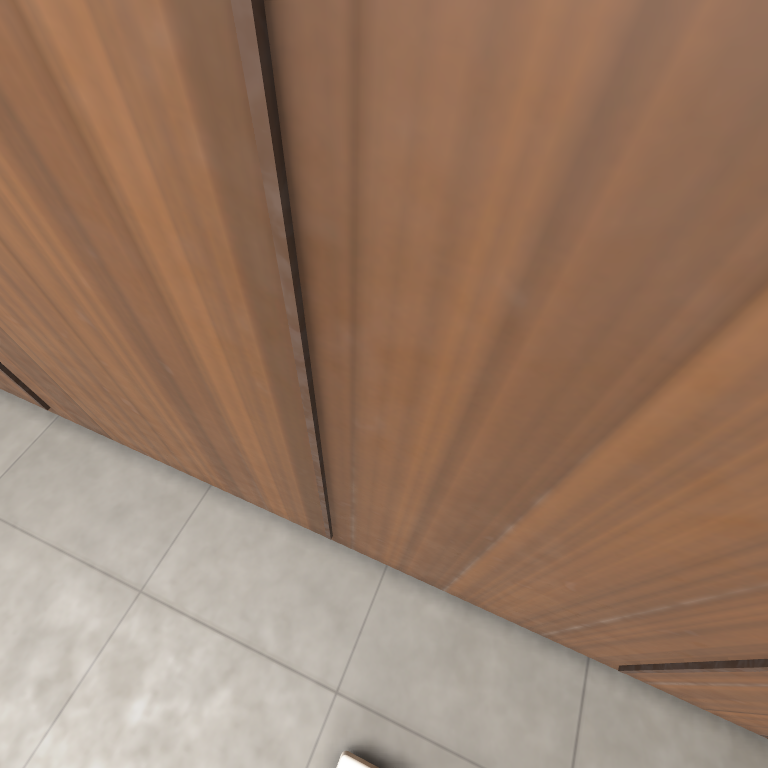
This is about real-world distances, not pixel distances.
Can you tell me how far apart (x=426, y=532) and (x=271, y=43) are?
72.3 centimetres

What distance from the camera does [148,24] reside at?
0.27 m

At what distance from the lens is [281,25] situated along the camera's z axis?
238 mm

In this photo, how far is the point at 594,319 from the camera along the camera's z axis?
1.001 ft

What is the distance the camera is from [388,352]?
16.81 inches

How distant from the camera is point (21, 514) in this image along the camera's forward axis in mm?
1138

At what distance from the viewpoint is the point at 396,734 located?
0.95 m

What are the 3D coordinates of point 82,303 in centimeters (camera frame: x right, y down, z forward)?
(-40.6, -10.8, 61.7)

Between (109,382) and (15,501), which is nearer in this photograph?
(109,382)

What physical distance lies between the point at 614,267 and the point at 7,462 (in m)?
1.49

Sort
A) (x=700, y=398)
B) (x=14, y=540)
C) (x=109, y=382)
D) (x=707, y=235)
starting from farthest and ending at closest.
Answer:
(x=14, y=540), (x=109, y=382), (x=700, y=398), (x=707, y=235)

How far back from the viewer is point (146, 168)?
362mm

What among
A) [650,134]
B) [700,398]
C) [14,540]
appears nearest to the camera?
[650,134]

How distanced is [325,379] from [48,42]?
34.4 centimetres

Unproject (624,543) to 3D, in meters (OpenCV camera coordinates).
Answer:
(0.283, 0.188, 0.539)

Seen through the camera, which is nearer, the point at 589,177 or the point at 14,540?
the point at 589,177

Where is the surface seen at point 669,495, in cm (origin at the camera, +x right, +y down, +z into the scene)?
(26.7, 10.4, 42.8)

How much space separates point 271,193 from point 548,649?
1134mm

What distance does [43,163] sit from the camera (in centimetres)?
41.0

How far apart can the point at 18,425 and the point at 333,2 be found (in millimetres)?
1466

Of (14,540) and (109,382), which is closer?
(109,382)

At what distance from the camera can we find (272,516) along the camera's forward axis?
117.2 centimetres

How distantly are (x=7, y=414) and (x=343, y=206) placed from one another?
1.42m
